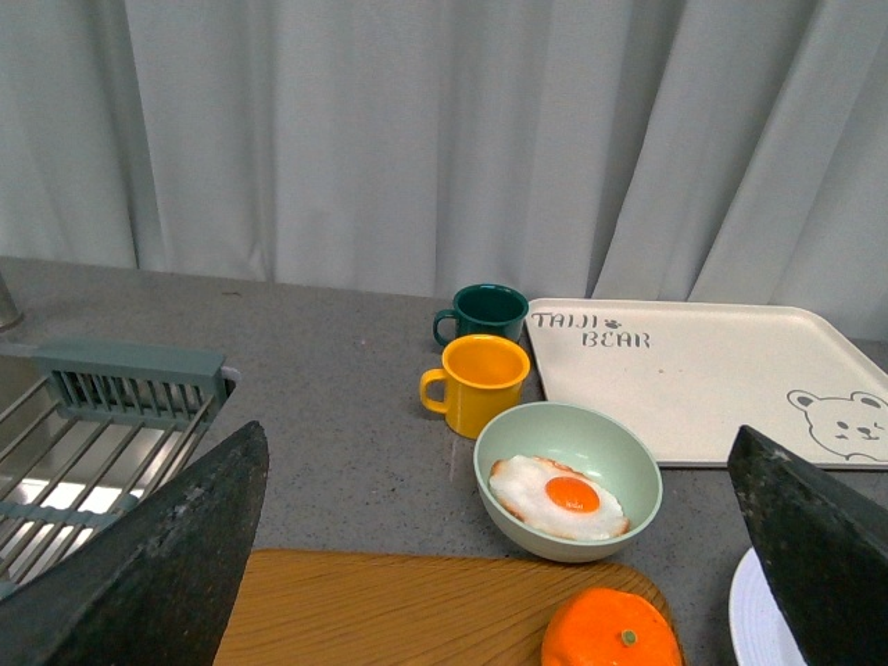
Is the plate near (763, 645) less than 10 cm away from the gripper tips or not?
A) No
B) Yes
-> A
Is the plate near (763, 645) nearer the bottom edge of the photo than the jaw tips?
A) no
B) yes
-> B
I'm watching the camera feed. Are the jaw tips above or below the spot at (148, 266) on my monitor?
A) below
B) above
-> A
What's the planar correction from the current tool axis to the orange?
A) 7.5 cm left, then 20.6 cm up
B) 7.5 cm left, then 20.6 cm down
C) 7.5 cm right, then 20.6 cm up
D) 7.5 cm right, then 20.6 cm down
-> D
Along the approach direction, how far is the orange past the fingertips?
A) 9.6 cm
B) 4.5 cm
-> A
